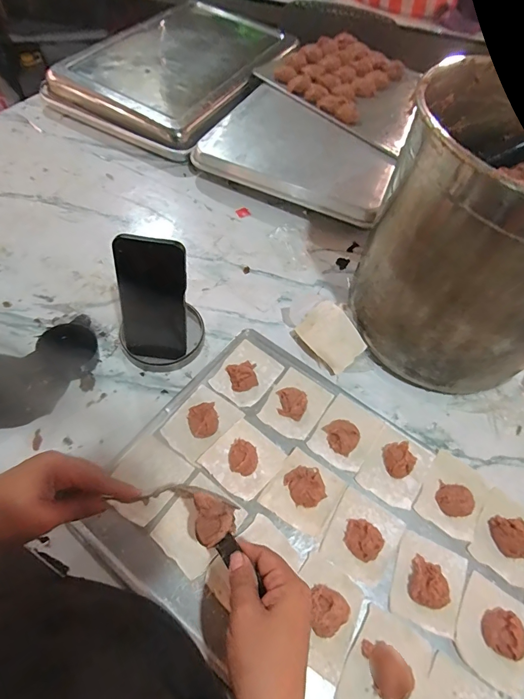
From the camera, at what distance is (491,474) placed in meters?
0.480

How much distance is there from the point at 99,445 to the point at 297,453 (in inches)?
9.40

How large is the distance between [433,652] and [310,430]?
0.248 metres

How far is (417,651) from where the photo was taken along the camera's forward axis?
371 millimetres

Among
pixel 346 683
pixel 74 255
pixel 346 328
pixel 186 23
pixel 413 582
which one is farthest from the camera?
pixel 186 23

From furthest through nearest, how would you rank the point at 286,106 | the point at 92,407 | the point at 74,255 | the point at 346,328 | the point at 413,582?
the point at 286,106
the point at 74,255
the point at 346,328
the point at 92,407
the point at 413,582

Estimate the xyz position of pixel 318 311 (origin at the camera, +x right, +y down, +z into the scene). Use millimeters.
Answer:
(84, -56, 561)

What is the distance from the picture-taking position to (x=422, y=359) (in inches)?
19.38

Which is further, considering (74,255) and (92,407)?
(74,255)

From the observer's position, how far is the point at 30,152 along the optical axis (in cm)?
76.1

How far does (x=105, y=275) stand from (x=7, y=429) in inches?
10.95

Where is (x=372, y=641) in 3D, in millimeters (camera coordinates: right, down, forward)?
(108, 286, 370)

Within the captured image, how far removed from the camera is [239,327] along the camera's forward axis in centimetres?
57.4

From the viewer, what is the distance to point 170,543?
40.3 centimetres

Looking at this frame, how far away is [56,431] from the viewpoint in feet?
1.502

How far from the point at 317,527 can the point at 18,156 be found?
0.857m

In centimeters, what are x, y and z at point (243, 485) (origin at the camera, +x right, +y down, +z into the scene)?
(-2.2, 16.0, 44.5)

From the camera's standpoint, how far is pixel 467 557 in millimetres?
423

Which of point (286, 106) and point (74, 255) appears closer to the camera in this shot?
point (74, 255)

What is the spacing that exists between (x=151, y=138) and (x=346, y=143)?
0.401m

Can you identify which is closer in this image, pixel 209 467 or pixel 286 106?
pixel 209 467

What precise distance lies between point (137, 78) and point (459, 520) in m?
1.065

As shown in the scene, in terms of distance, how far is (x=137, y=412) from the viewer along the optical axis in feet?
1.584
